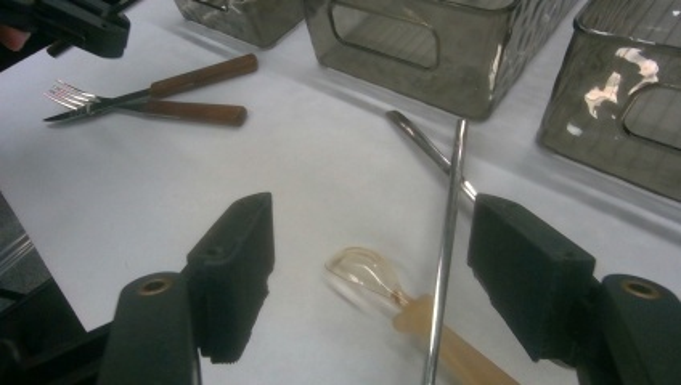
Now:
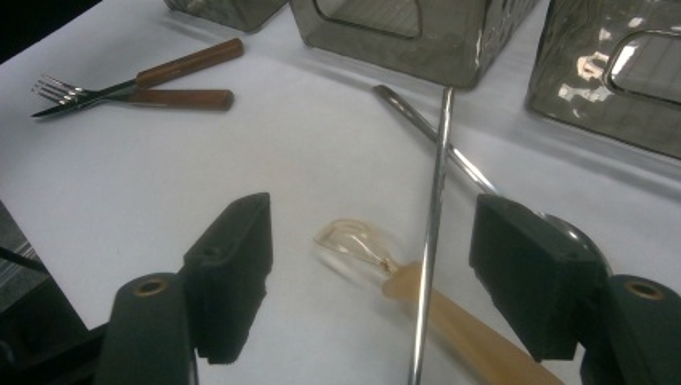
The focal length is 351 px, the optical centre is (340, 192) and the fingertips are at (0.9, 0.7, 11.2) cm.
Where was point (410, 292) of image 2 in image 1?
[421, 327]
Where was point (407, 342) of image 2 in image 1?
[416, 376]
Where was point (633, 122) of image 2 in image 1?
[643, 165]
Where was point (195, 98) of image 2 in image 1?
[208, 112]
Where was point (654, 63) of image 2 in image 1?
[663, 111]
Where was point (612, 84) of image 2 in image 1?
[623, 127]
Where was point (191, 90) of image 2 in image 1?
[205, 104]
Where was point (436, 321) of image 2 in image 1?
[445, 357]
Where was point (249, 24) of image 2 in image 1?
[264, 40]
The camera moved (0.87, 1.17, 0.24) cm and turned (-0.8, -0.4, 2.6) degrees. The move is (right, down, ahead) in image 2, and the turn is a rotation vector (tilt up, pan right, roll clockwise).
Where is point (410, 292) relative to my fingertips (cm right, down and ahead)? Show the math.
Same point in image 1: (421, 327)
Lens distortion: small
Without the rotation = (421, 327) rotated by (0.8, 0.4, -2.6) degrees = (429, 318)
Shift in y = 318 − 292 = 26 px
Pixels from centre = 318 − 192 = 126 px
Depth = (focal length × move down − pixels from centre × move ahead) / shift = (351 × 1.17 − 126 × 0.24) / 26 = (410.67 − 30.24) / 26 = 380.43 / 26 = 14.6 cm
Right of the camera = (x − centre x) × depth / focal length = (410 − 340) × 14.6 / 351 = 2.9 cm
Down from the camera = (y − centre y) × depth / focal length = (292 − 192) × 14.6 / 351 = 4.2 cm
Offset = (right, down, depth) − fingertips = (2.9, 4.2, 14.6) − (0.9, 0.7, 11.2) = (2.0, 3.5, 3.4) cm
Would closing now pinch that exact spot? no
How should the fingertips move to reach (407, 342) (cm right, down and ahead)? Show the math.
Same point in image 1: (416, 376)
Lens distortion: small
Without the rotation = (416, 376) rotated by (0.8, 0.4, -2.6) degrees = (426, 366)
Shift in y = 366 − 342 = 24 px
Pixels from centre = 366 − 192 = 174 px
Depth = (focal length × move down − pixels from centre × move ahead) / shift = (351 × 1.17 − 174 × 0.24) / 24 = (410.67 − 41.76) / 24 = 368.91 / 24 = 15.4 cm
Right of the camera = (x − centre x) × depth / focal length = (407 − 340) × 15.4 / 351 = 2.9 cm
Down from the camera = (y − centre y) × depth / focal length = (342 − 192) × 15.4 / 351 = 6.6 cm
Offset = (right, down, depth) − fingertips = (2.9, 6.6, 15.4) − (0.9, 0.7, 11.2) = (2.0, 5.9, 4.2) cm
Would closing now pinch that exact spot? no
